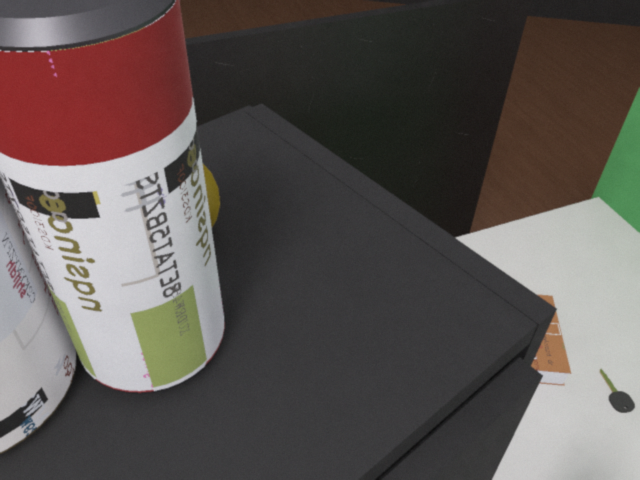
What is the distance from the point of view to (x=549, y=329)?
77.3 cm

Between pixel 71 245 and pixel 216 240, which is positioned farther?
pixel 216 240

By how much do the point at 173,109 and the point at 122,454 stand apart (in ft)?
0.378

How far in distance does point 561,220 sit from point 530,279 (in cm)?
15.3

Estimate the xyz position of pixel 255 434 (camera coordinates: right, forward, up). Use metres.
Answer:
(-0.021, 0.201, -0.065)

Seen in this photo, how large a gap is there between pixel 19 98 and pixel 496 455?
0.238m

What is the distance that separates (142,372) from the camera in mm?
199

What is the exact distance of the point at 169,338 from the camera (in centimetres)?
19.2

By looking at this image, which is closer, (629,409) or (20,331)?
(20,331)

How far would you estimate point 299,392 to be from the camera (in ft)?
0.700

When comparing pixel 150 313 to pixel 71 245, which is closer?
pixel 71 245

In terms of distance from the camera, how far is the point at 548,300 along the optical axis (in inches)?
31.81

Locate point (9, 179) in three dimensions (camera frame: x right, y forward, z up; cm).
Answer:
(-7.7, 14.9, 1.5)

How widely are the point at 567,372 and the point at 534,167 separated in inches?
67.65

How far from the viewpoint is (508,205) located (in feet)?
7.025

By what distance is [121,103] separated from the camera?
0.441 feet

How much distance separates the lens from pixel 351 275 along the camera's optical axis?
25.4 centimetres
